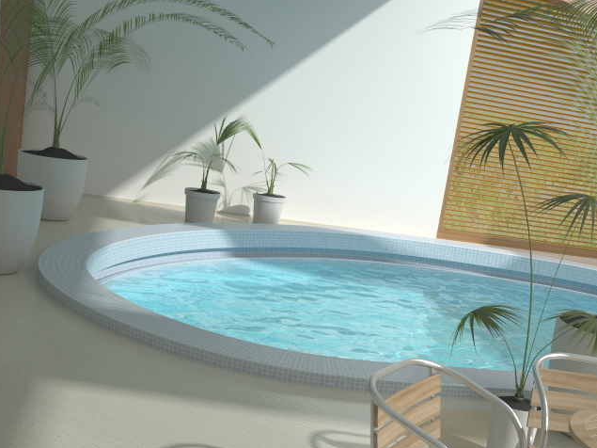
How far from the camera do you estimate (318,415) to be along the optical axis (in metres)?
4.37

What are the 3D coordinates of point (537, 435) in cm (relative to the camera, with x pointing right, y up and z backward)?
(133, -118, -452)

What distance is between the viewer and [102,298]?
18.8 ft

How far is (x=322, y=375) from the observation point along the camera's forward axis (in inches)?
190

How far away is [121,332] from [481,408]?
2.26 meters

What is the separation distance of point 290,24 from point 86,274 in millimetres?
5358

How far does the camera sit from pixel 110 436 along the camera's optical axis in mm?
3786

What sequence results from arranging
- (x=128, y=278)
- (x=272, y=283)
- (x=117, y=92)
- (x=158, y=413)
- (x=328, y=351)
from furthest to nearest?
1. (x=117, y=92)
2. (x=272, y=283)
3. (x=128, y=278)
4. (x=328, y=351)
5. (x=158, y=413)

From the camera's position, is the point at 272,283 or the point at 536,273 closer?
the point at 272,283

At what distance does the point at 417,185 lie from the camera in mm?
11263

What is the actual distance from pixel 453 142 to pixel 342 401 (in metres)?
7.17

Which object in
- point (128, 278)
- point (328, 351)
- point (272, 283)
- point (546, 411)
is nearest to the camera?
point (546, 411)

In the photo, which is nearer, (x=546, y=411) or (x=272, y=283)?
(x=546, y=411)

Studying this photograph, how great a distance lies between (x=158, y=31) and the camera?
10.4m

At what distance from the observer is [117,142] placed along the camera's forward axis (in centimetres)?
1052

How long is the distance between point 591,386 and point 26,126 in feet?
27.6

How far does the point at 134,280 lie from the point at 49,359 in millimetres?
3079

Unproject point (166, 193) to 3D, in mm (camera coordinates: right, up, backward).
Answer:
(-1645, 377, -10720)

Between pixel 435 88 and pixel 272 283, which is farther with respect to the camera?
pixel 435 88

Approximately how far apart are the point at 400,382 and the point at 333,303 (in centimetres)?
314

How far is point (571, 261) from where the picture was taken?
11480mm

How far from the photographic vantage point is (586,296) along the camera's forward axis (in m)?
10.4

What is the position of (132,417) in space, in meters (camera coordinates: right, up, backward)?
(-0.79, -0.93, -4.03)
